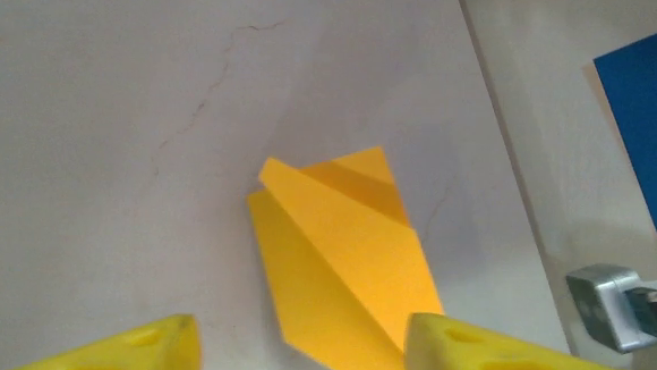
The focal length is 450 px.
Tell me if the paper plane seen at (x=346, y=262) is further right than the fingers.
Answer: yes
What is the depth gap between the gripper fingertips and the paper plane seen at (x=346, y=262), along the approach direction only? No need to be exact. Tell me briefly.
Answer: Approx. 14 centimeters.
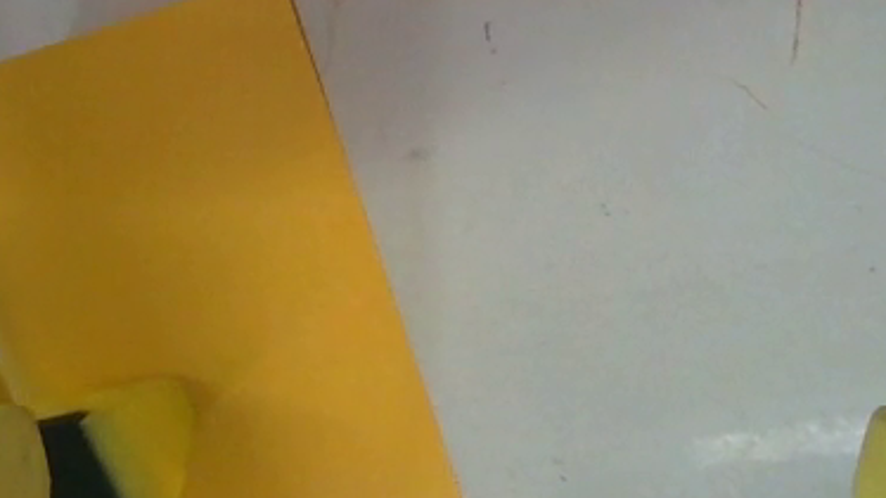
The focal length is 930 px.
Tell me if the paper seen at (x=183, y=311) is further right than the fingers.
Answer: no
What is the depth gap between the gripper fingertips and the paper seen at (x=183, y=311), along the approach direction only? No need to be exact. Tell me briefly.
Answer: Approx. 11 centimeters.
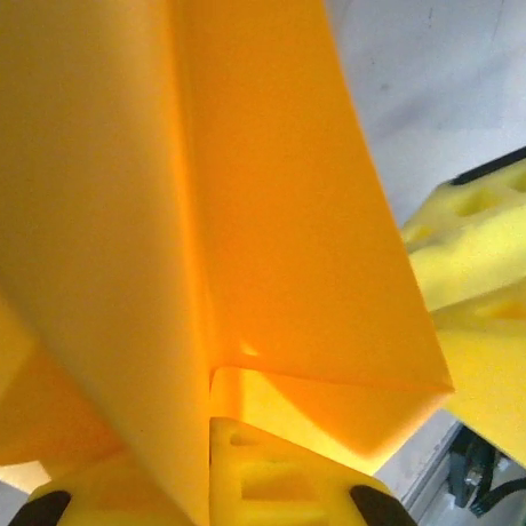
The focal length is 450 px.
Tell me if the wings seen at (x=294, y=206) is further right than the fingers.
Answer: yes
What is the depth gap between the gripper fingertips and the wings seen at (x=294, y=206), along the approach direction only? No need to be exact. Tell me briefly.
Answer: Approx. 2 centimeters.
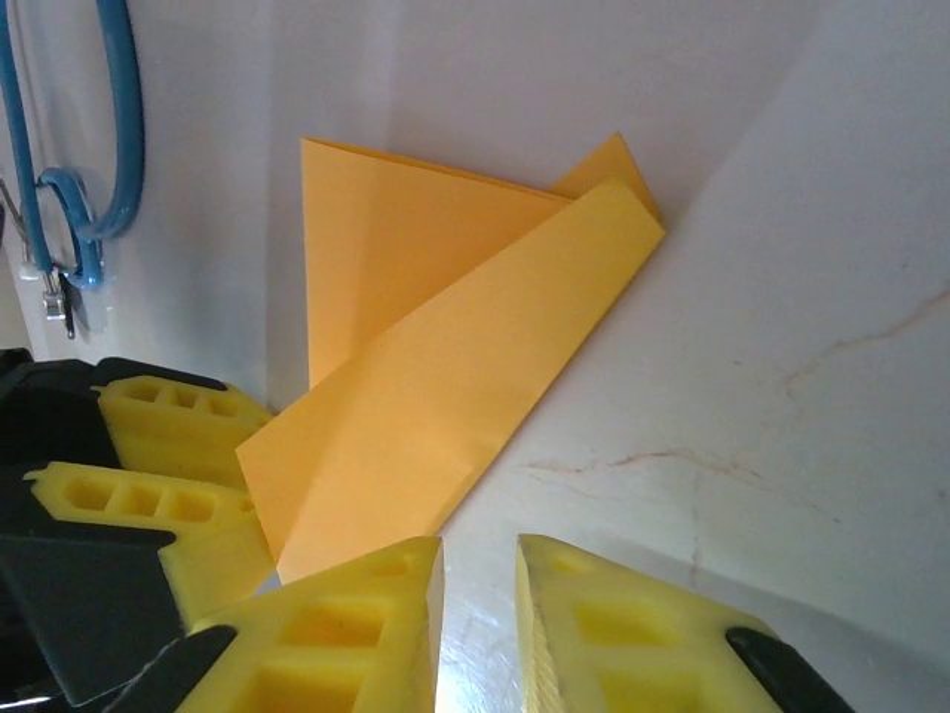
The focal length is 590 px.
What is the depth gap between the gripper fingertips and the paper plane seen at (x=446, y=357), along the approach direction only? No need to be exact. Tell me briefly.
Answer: Approx. 4 centimeters.
